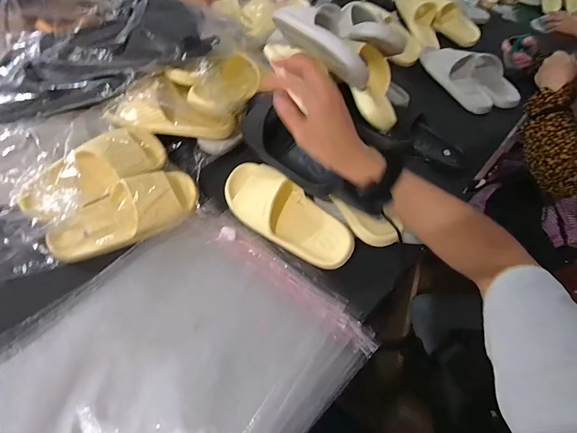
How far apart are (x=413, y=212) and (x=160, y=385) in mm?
383

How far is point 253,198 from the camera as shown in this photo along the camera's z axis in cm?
55.6

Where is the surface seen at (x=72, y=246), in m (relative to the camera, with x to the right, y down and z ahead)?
(-0.341, 0.048, 0.518)

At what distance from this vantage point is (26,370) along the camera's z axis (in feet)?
1.319

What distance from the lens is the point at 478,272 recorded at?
36.2cm

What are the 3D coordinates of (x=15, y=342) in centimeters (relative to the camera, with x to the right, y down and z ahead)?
(-34.1, 15.7, 41.0)

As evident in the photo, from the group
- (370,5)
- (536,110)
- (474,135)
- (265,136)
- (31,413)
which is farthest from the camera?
(370,5)

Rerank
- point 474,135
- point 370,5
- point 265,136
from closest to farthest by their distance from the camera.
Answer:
point 265,136 < point 474,135 < point 370,5

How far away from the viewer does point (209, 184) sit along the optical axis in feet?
2.135

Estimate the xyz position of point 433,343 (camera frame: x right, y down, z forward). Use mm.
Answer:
(344, 301, 776)

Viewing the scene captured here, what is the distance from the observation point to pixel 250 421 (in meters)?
0.411

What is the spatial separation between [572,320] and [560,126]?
0.596 m

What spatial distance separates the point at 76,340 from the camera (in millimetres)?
434

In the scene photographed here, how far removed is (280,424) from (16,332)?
35.4 centimetres

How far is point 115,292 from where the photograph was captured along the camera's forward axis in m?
0.469

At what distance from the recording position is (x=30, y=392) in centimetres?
39.3

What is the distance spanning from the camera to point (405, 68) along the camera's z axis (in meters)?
0.978

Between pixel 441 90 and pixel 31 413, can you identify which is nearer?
pixel 31 413

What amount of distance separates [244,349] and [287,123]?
0.312m

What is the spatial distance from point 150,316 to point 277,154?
12.19 inches

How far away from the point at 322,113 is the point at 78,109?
0.487 meters

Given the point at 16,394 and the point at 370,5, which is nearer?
the point at 16,394

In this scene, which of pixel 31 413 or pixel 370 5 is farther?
pixel 370 5
